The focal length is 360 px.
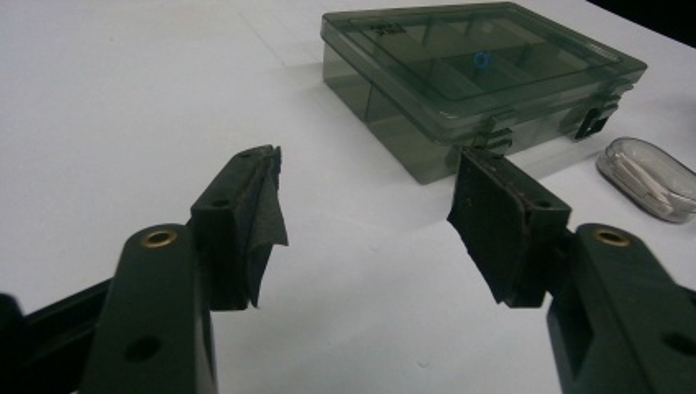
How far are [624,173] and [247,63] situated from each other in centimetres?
27.4

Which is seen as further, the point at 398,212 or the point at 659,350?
the point at 398,212

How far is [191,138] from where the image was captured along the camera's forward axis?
0.680 ft

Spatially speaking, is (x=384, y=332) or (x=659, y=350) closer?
(x=659, y=350)

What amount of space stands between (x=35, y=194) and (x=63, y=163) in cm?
2.2

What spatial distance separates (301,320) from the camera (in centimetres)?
14.3

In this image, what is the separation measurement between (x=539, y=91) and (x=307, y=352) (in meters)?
0.19

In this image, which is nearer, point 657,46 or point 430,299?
point 430,299

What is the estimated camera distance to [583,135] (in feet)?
0.85

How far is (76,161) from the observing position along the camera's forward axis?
182 mm

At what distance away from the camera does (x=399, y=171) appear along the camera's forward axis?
214 mm

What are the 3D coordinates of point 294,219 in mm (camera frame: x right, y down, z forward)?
(-27, 11, 178)

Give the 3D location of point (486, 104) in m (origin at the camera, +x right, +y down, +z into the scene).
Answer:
(0.073, -0.049, 0.188)

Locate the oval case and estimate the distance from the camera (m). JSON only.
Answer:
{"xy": [649, 174], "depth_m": 0.220}

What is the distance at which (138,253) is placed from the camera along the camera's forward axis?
0.07m

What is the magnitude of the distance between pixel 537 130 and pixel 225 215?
227 millimetres

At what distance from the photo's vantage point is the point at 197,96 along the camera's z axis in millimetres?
236

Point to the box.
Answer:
(480, 77)

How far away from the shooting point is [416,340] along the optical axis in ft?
0.47
